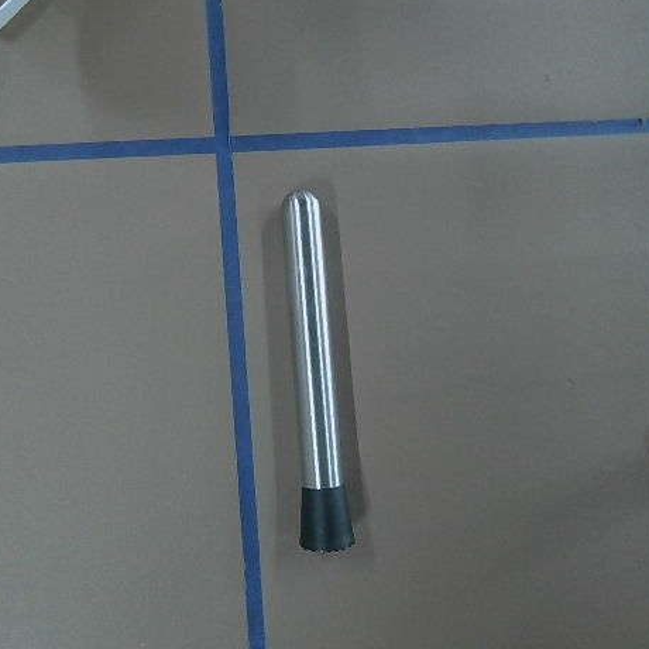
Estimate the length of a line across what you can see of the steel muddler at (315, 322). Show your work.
Real size ≈ 20.9 cm
Edge pixels: (309, 190), (327, 552)
Size in the image = √((327 - 309)² + (552 - 190)²) = 362 px
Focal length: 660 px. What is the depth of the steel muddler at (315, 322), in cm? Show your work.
Distance = focal length × real size / size in the image = 660 × 20.9 / 362 = 38.1 cm
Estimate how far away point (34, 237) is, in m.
0.384
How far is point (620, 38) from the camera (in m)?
0.416
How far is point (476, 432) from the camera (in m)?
0.406
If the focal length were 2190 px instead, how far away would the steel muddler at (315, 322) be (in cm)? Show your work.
Distance = focal length × real size / size in the image = 2190 × 20.9 / 362 = 126.4 cm
